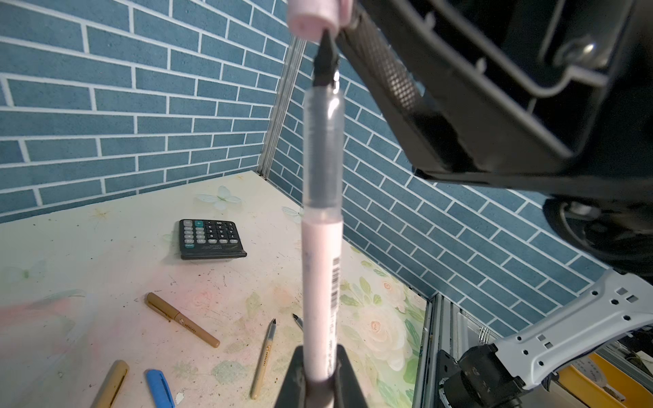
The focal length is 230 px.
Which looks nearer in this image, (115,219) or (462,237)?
(115,219)

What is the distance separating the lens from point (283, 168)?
2.845 feet

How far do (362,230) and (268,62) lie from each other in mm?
554

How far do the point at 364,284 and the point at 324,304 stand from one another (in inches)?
22.73

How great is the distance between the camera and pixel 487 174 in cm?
7.7

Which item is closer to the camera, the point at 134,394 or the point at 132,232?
the point at 134,394

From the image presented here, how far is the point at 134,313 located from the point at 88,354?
0.214ft

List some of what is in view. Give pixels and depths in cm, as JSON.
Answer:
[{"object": "tan cap", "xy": [112, 383], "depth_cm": 27.9}, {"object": "brown pen", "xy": [181, 320], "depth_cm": 36.3}, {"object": "black calculator", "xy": [210, 237], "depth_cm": 49.0}, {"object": "white-pink pen", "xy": [320, 265], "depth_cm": 6.5}, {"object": "pale pink cap", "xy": [313, 13], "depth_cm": 5.3}, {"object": "blue cap", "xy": [160, 389], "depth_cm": 29.1}]

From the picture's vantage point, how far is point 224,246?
0.49 meters

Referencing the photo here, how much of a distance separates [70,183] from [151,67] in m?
0.25

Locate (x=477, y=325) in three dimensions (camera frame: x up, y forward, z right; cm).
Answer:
(-28.2, 67.3, 47.2)

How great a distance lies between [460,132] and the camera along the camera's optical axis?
67 mm

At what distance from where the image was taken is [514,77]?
0.179 feet

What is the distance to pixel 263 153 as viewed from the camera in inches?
33.38

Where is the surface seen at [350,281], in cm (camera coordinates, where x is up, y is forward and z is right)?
(-14.4, 60.0, 8.6)

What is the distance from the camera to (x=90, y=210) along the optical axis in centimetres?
45.4

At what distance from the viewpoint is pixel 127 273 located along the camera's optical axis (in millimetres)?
394

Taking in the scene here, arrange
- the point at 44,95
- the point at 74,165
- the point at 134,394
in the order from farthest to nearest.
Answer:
the point at 74,165 > the point at 44,95 > the point at 134,394
